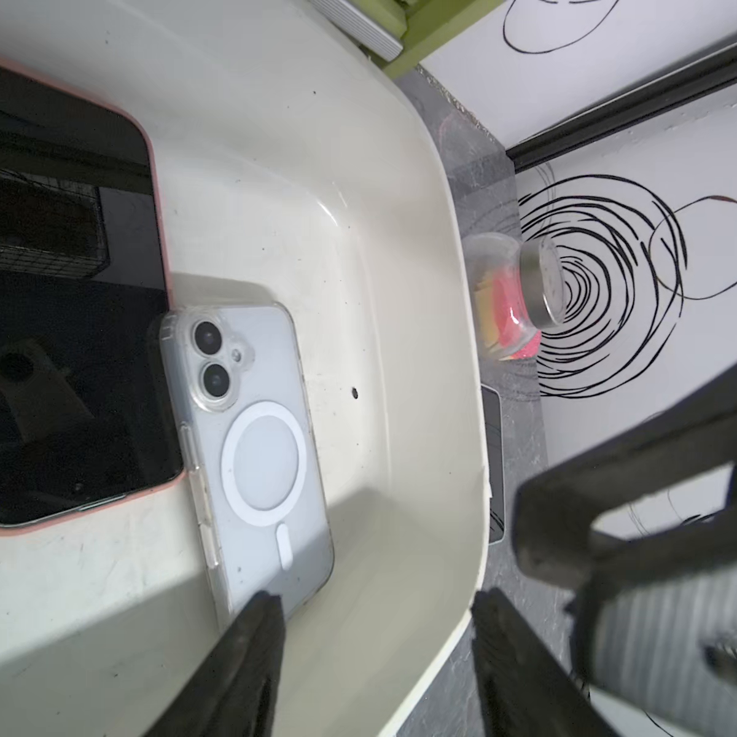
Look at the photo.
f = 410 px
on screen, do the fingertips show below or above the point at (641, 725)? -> above
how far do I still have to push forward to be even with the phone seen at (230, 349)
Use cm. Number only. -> 11.4
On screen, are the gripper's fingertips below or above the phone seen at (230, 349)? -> below
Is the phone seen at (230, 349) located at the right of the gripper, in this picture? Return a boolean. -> false
